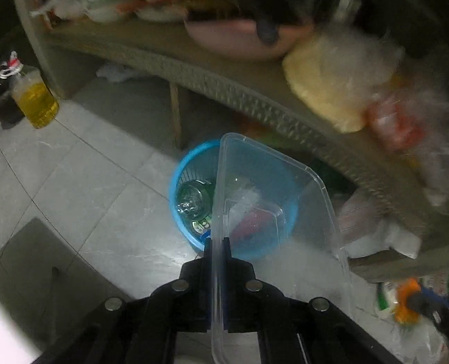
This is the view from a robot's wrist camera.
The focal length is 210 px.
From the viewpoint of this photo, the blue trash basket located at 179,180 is 0.415 meters away.
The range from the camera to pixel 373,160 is 0.303 meters.
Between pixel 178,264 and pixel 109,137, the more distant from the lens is pixel 109,137.
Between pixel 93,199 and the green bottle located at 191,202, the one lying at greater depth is pixel 93,199.
